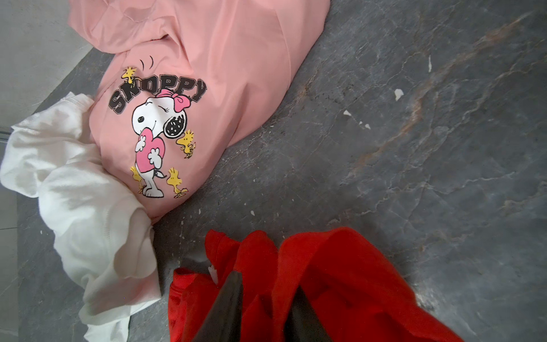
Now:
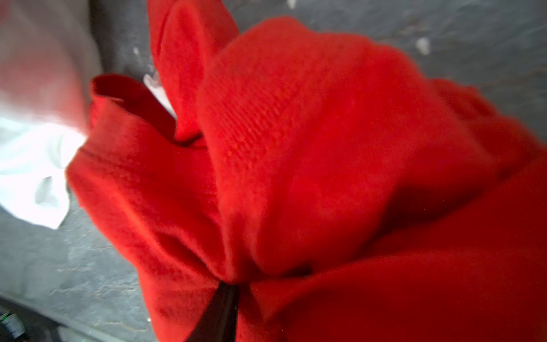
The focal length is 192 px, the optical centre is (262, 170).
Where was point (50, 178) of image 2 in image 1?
[119, 322]
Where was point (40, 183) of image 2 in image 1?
[113, 326]
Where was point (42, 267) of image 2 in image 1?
out of view
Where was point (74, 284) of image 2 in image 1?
out of view
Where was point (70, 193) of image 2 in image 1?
[129, 329]
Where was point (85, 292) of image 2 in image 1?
out of view
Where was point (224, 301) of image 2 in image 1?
moved
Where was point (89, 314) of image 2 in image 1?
out of view
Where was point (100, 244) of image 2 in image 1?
out of view
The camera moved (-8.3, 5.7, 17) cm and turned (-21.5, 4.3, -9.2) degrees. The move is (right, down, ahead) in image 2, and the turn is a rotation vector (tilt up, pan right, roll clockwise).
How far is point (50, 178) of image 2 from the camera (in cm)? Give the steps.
In image 1: (119, 322)
Lens distortion: small, but non-square pixels can throw off triangulation
Depth by eye ≈ 18.2 cm
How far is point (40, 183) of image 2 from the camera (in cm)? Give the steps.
In image 1: (113, 326)
Lens distortion: small, but non-square pixels can throw off triangulation
Depth by eye ≈ 17.9 cm
